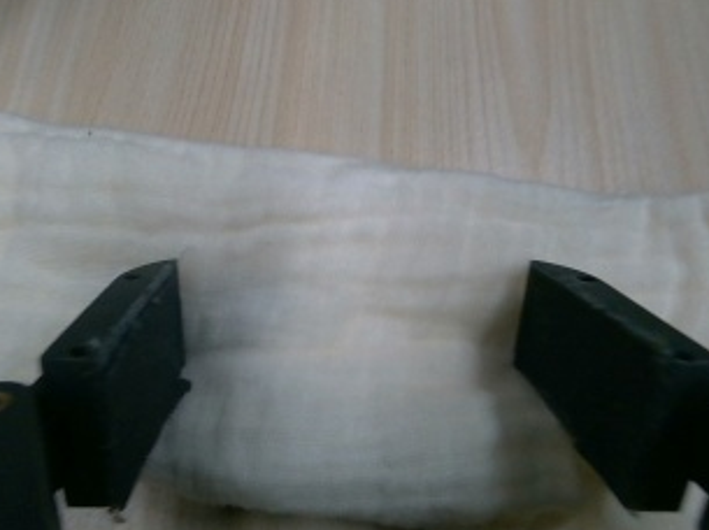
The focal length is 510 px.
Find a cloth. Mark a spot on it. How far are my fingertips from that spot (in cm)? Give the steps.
Where the fingertips would meet: at (350, 296), depth: about 11.4 cm
Cloth: at (359, 414), depth: about 10.4 cm
Ahead = object depth - fingertip depth = 10.4 - 11.4 = -1.0 cm
Right of the fingertips: about 0.1 cm
Down from the fingertips: about 2.4 cm
Total distance = sqrt(ahead^2 + right^2 + down^2) = sqrt((-1.0)^2 + 0.1^2 + 2.4^2) = 2.6 cm
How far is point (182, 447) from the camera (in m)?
0.09
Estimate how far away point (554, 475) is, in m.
0.08
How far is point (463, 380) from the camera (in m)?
0.10
